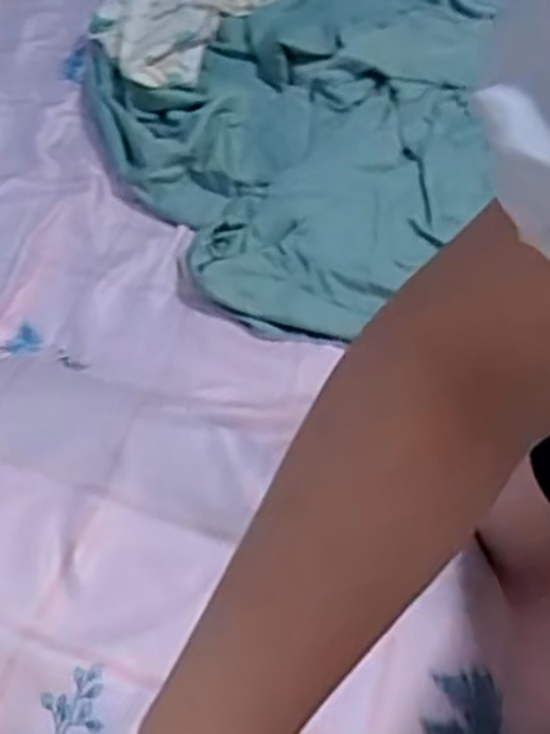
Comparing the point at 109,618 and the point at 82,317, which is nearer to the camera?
the point at 109,618

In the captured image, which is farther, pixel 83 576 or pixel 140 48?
pixel 140 48

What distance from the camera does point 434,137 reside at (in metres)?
1.372

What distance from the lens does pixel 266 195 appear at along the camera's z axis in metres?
1.283

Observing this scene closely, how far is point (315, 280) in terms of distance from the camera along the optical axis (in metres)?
1.174

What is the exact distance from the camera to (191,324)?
1.164m

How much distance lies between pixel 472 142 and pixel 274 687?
3.754 ft

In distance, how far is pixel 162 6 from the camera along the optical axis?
1516 mm

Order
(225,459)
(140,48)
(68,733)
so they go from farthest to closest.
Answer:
(140,48)
(225,459)
(68,733)

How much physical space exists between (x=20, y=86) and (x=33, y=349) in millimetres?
609

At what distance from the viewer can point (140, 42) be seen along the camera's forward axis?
4.744ft

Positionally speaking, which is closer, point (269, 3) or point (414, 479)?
point (414, 479)

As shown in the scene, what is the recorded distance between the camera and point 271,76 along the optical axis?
1425 millimetres

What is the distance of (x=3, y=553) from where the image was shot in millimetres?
883

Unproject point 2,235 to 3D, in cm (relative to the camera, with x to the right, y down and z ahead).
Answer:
(-41.4, -19.7, 126.0)

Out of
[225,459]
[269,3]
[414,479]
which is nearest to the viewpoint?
[414,479]

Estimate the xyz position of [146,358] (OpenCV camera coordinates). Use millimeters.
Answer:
(-168, -11, 1127)

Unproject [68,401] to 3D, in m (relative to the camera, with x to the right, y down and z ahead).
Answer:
(-0.250, 0.042, 1.041)

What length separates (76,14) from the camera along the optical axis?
1648 millimetres

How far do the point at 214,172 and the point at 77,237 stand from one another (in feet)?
0.768

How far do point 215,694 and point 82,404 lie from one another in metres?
0.742

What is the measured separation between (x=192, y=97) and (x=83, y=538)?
797 mm

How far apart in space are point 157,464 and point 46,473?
122 mm
